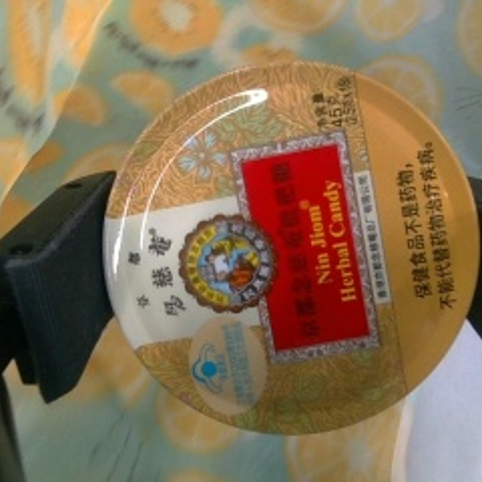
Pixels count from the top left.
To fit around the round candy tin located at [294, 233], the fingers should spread 0.065 metres.
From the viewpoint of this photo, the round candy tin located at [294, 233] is 0.074 metres away.
